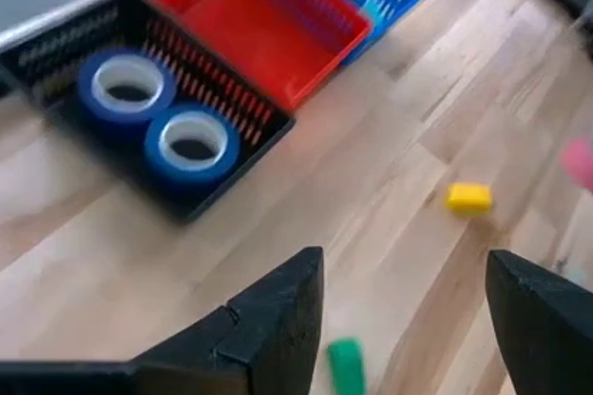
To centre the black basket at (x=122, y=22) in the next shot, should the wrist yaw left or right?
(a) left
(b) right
a
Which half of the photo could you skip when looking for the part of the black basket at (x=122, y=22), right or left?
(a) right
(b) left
a
